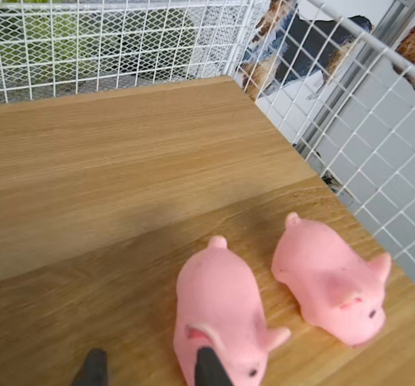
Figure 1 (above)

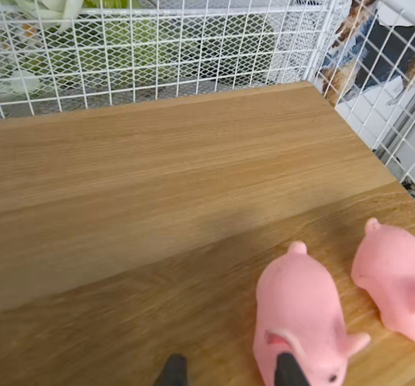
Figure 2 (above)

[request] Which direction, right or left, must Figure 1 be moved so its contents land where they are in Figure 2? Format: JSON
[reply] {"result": "right"}
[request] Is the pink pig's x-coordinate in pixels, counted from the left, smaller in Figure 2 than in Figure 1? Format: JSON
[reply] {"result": "no"}
